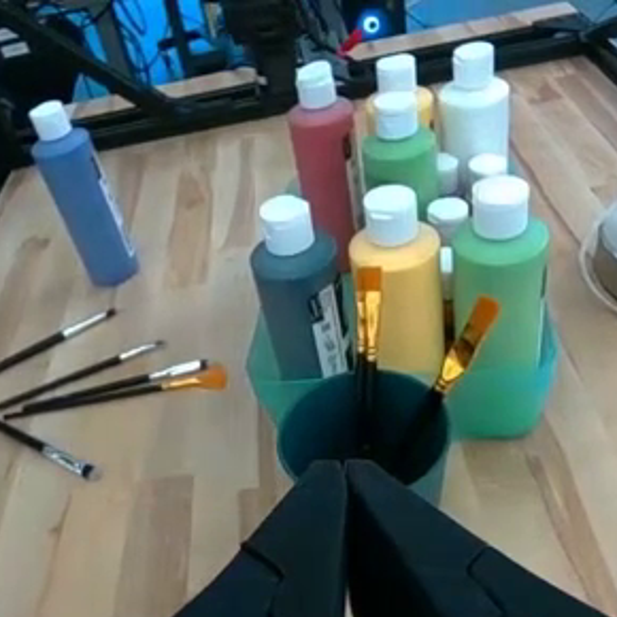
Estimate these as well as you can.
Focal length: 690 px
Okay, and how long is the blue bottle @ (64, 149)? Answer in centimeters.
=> It's 16.5 centimetres long.
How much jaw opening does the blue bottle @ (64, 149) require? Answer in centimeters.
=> Roughly 4.5 centimetres.
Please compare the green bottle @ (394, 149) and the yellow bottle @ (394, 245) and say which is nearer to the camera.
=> The yellow bottle is nearer.
